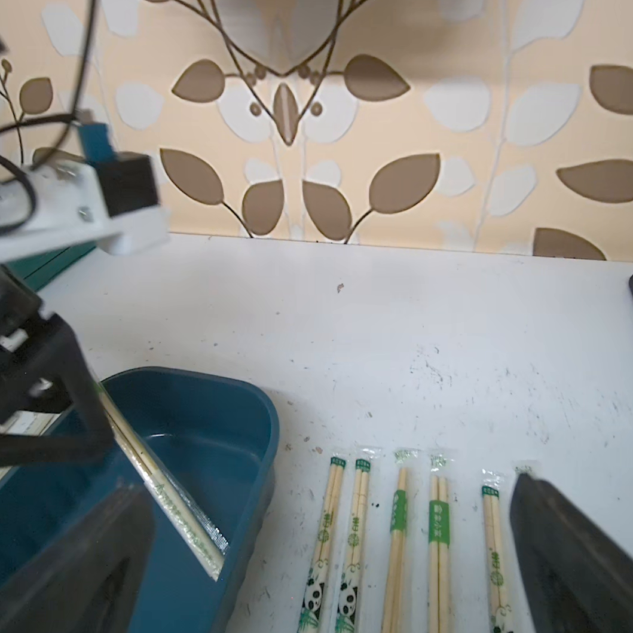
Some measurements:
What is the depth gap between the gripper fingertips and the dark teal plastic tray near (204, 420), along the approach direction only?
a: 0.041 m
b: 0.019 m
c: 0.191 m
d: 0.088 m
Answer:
c
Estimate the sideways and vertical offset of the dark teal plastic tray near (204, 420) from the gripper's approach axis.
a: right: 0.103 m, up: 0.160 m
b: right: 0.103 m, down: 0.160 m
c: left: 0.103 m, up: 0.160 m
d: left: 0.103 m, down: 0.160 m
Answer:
d
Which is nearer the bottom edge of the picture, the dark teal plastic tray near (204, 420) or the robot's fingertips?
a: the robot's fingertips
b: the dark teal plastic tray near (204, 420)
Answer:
a
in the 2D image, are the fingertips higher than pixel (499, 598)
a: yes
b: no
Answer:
a
